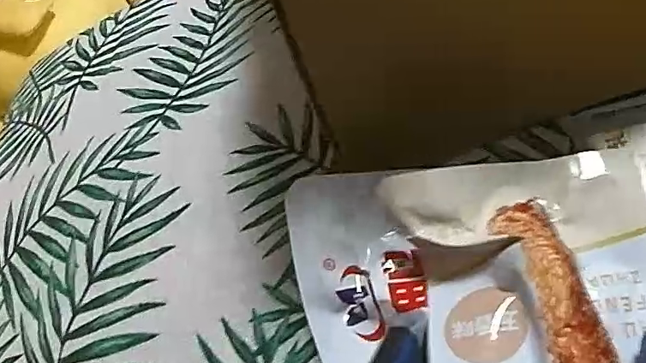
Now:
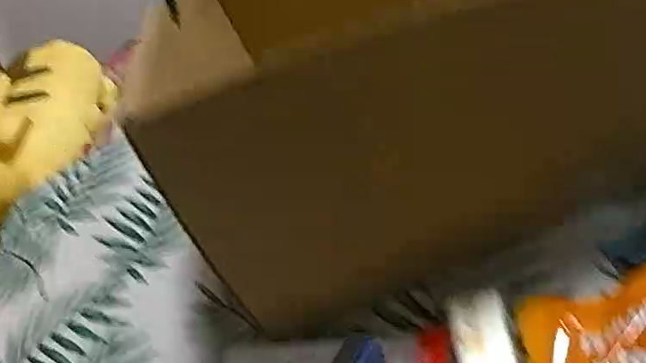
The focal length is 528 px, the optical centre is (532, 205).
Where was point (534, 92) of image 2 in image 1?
out of view
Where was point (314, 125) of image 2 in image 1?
out of view
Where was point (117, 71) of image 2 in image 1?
out of view
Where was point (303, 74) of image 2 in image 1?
out of view
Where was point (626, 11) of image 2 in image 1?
out of view
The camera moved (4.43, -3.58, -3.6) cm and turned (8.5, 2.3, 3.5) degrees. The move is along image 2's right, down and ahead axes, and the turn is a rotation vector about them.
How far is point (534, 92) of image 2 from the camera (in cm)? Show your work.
In image 1: out of view, so can't triangulate
Estimated depth ≈ 17.4 cm
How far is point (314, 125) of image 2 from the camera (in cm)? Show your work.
In image 1: out of view, so can't triangulate
Estimated depth ≈ 13.8 cm
